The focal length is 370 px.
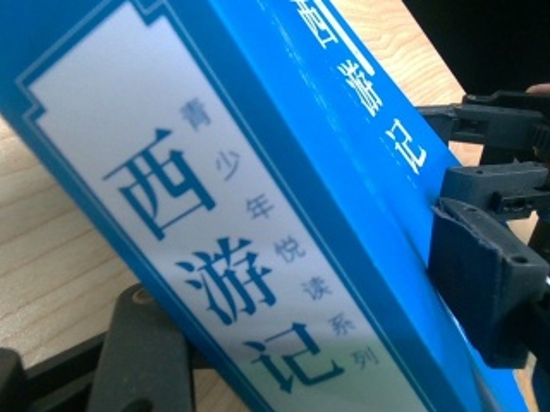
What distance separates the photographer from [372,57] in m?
0.179

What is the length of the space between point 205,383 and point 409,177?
0.105 meters

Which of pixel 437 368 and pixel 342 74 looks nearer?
pixel 437 368

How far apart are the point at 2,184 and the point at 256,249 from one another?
0.089m

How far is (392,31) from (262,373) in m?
0.379

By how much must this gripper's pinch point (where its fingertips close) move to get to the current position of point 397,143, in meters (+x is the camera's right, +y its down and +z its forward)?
(0.034, -0.035, 0.045)

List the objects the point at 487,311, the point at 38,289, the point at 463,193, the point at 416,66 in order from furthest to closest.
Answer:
the point at 416,66
the point at 463,193
the point at 38,289
the point at 487,311

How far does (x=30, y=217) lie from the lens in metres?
0.108

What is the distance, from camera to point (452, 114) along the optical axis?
0.657 ft

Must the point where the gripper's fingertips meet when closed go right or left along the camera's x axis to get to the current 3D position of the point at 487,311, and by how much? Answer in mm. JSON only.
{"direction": "right", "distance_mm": 23}

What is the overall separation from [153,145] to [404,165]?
121 millimetres

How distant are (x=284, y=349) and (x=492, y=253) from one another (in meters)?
0.043

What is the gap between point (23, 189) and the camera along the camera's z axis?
110mm

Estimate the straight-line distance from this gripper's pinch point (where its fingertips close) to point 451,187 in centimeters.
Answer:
6.2

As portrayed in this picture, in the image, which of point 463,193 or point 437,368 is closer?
point 437,368

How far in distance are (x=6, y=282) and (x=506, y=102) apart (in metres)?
0.247

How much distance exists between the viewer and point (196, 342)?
65 millimetres

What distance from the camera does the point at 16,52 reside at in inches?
1.94

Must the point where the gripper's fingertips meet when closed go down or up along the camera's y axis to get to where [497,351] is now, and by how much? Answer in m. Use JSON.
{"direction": "down", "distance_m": 0.021}

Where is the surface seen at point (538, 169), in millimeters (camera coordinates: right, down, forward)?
(107, -15, 142)

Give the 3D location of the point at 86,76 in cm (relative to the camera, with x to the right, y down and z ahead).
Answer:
(-2.4, -1.6, 4.9)

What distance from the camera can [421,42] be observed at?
0.408 metres

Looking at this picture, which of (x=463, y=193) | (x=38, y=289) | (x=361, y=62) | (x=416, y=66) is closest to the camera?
(x=38, y=289)

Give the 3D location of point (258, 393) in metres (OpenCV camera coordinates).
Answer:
(-0.003, 0.034, 0.067)

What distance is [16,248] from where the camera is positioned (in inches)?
4.06

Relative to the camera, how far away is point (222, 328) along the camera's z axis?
0.206 feet
